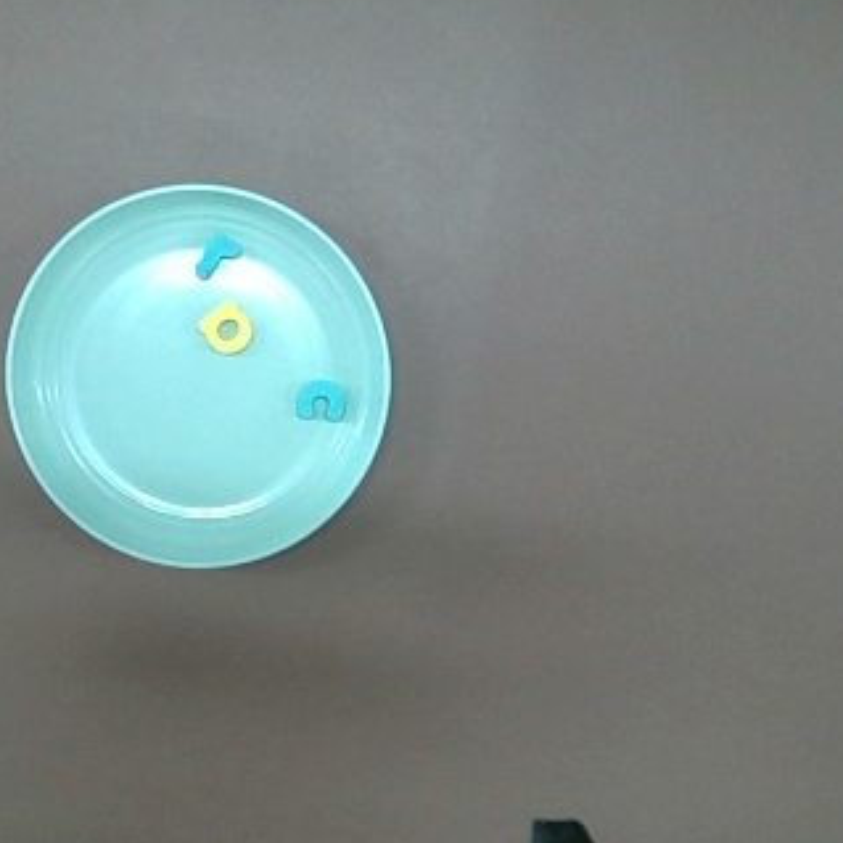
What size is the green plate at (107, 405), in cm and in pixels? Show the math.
True span ≈ 19.8 cm
Edges: (6, 376), (389, 376)
Apparent span = 389 − 6 = 383 px
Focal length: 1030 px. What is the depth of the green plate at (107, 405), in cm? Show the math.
Distance = focal length × true span ÷ apparent span = 1030 × 19.8 ÷ 383 = 53.2 cm
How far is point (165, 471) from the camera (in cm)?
55.6
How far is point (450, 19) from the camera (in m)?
0.528
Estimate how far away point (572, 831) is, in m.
0.144
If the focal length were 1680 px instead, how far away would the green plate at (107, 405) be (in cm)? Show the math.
Distance = focal length × true span ÷ apparent span = 1680 × 19.8 ÷ 383 = 86.9 cm
